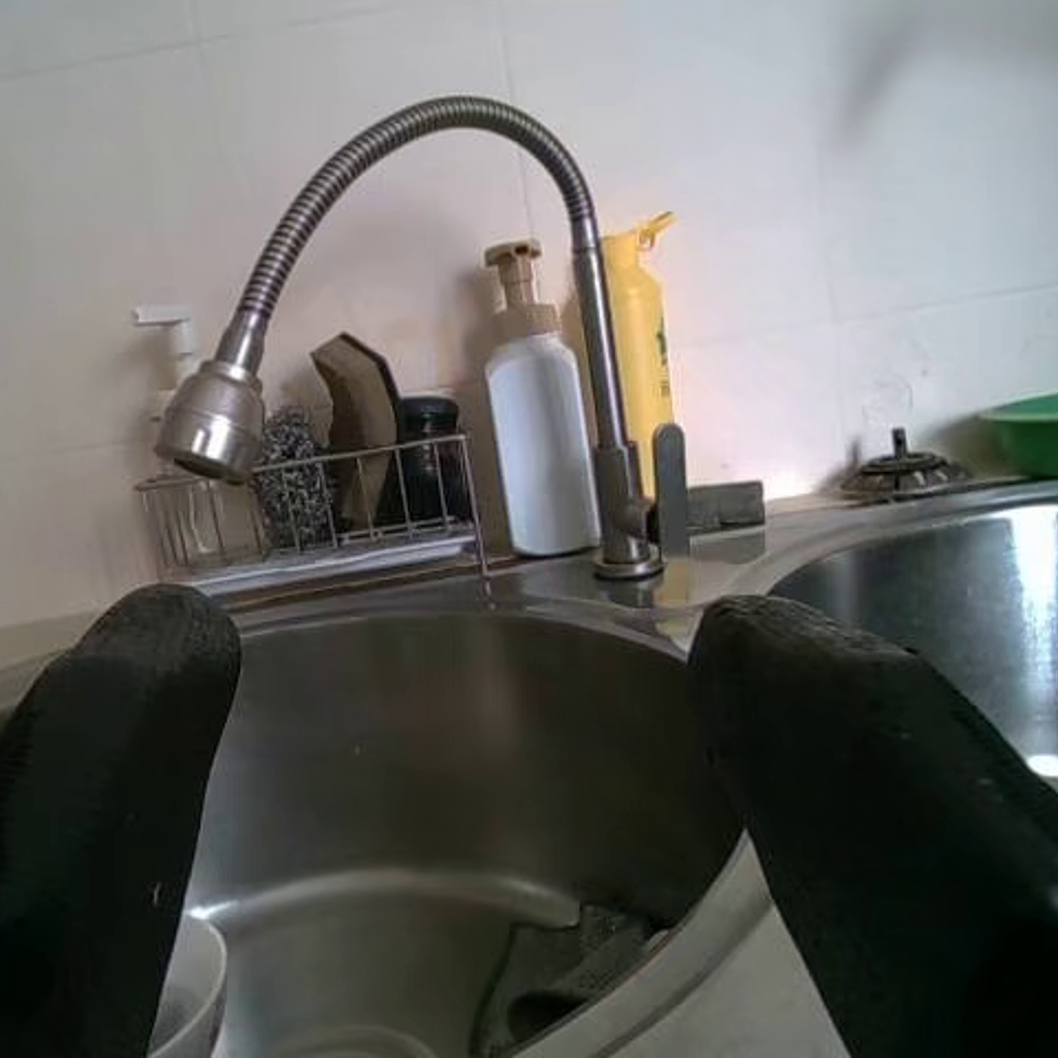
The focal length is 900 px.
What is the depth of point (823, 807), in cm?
7.4
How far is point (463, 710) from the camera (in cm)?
48.8
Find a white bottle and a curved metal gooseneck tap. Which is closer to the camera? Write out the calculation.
White bottle: pixel (532, 373), depth ≈ 52.7 cm
Curved metal gooseneck tap: pixel (214, 419), depth ≈ 34.3 cm
Depths: 34.3 < 52.7
Answer: curved metal gooseneck tap
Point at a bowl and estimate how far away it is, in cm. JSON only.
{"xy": [1037, 419], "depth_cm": 51.6}
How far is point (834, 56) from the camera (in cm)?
56.1
